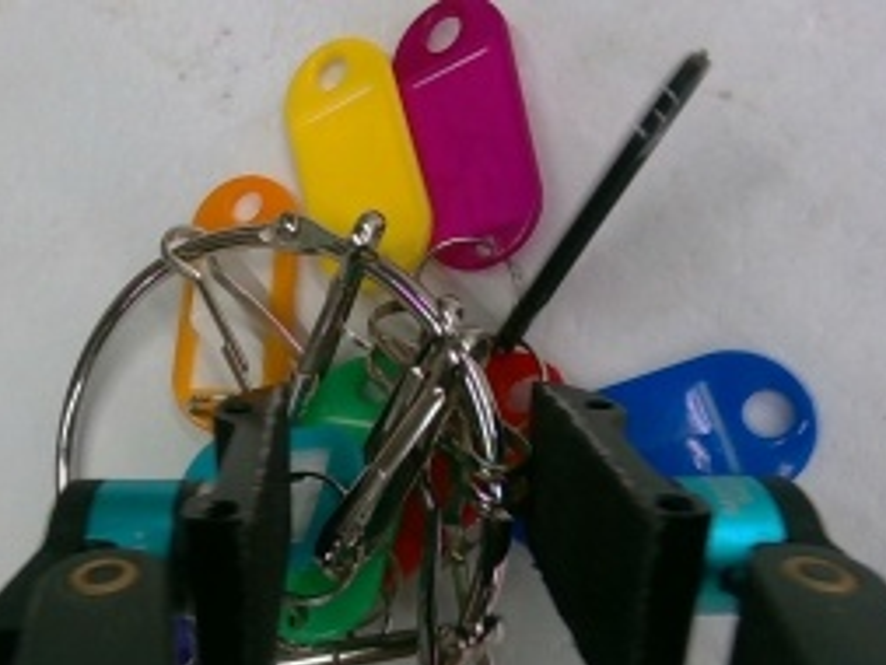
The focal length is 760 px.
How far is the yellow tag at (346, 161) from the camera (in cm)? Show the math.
Actual span ≈ 2.1 cm
Edge pixels: (298, 175), (409, 144)
Apparent span = √((409 − 298)² + (175 − 144)²) = 115 px
Distance = focal length × actual span ÷ apparent span = 760 × 2.1 ÷ 115 = 13.9 cm
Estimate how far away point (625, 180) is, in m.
0.117
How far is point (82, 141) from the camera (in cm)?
15.8
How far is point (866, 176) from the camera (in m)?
0.110
